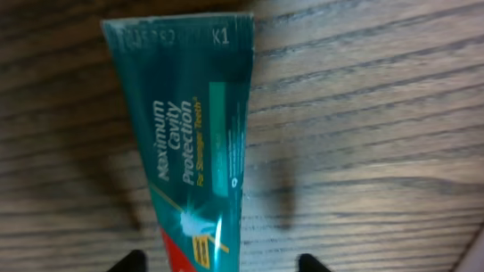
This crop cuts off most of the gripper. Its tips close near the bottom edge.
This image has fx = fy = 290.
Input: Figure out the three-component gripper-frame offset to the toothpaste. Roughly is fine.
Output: Left 0.01m / up 0.07m / back 0.01m.
